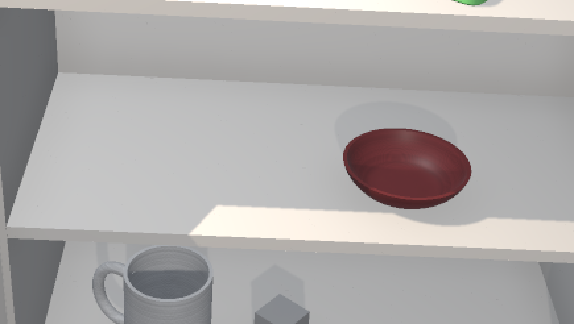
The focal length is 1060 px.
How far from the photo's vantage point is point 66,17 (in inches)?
35.09

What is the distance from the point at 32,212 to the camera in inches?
29.62

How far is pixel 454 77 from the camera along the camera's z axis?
93.1 centimetres

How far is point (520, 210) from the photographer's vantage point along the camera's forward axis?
2.612 ft

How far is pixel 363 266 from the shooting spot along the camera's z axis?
1013 millimetres

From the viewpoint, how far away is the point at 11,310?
779mm

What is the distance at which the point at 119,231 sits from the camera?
0.742 meters

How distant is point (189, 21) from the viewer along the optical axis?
89.5cm

